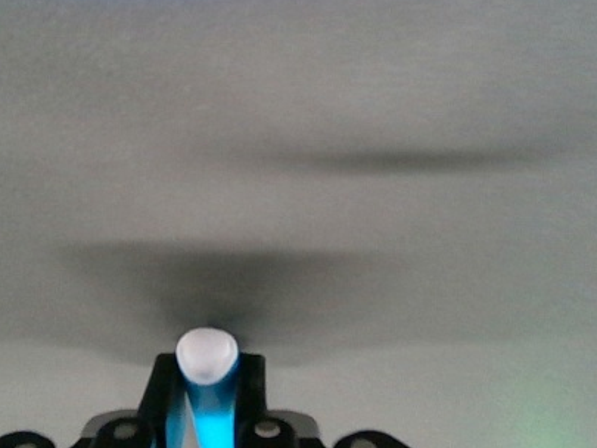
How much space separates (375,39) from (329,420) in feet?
0.51

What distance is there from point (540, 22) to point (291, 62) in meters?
0.04

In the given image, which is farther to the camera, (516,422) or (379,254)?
(516,422)

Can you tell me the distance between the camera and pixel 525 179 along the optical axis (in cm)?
11.0

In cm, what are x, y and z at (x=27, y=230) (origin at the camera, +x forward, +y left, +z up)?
(11.3, 5.6, -0.1)

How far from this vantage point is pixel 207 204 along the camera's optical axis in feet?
0.36

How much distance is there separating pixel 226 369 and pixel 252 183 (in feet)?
0.18

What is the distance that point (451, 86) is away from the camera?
0.299 ft

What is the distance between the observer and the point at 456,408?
201 mm

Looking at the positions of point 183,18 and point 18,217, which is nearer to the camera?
point 183,18

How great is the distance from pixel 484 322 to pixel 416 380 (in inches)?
1.48

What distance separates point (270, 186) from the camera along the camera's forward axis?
0.350 feet

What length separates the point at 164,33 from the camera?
7.9cm

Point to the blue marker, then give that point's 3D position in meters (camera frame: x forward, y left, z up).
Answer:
(210, 417), at (0.149, 0.023, -0.050)

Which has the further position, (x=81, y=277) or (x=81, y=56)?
(x=81, y=277)

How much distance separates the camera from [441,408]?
0.20 m

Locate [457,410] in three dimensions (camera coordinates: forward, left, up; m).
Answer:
(0.202, -0.053, -0.063)

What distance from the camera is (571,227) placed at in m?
0.12
